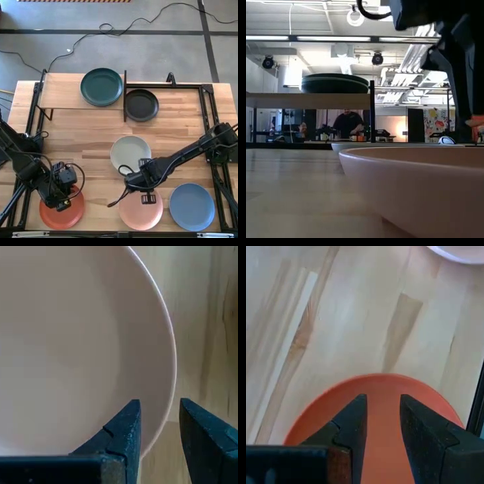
1. Which way must you shift to be aligned with the pink plate @ (31,341): left or right?
left
2. fingertips to the pink plate @ (31,341), forward component along the approach axis only?
2.5 inches
3. up or down in the cam view to aim at the pink plate @ (31,341)
up
